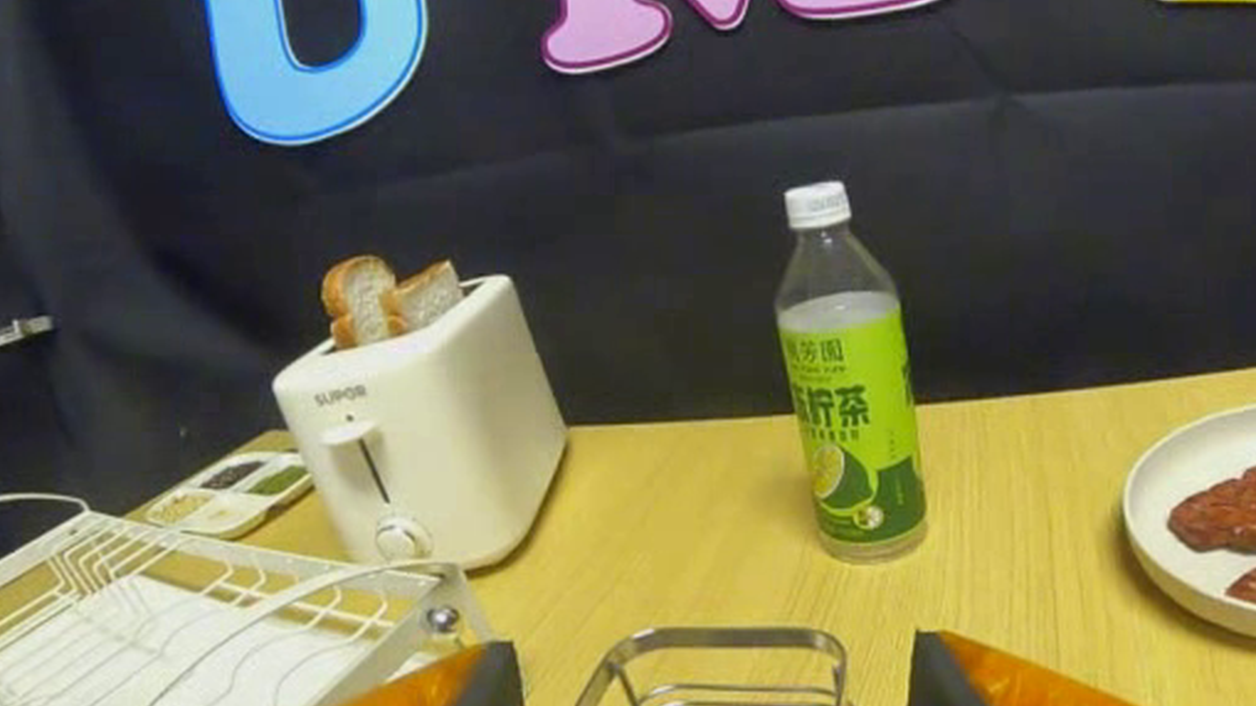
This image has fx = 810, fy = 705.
(1) To push the white toaster away from the green-labelled bottle at <850, 383>, should I put my hand on the left or right side of the white toaster, as seen from the camera?
Solution: right
(2) If a gripper meant to grasp the rightmost of the white toaster or the green-labelled bottle at <850, 383> in the image slipped onto the other one, which did it end up grasping?
Solution: the white toaster
